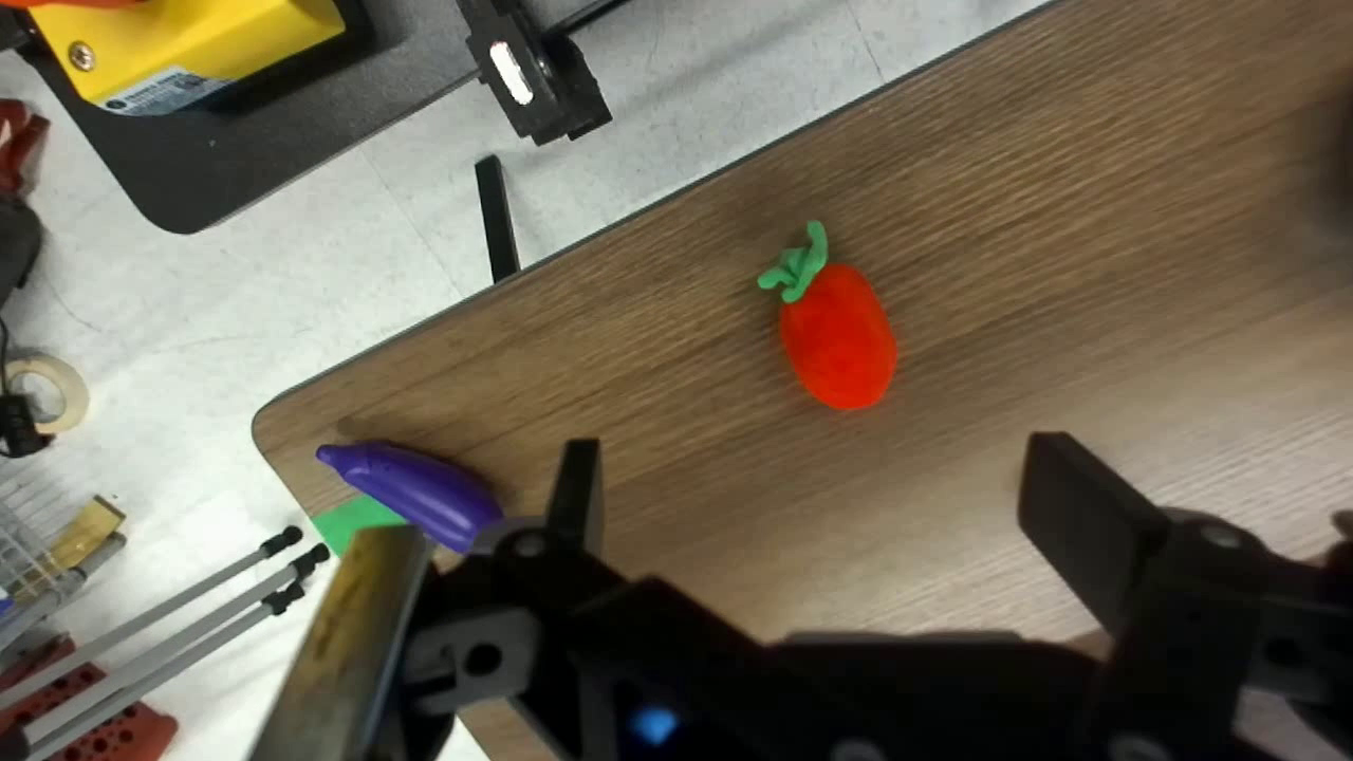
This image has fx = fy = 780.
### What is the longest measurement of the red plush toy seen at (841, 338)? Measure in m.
0.067 m

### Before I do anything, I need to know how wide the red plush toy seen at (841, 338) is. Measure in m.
0.039 m

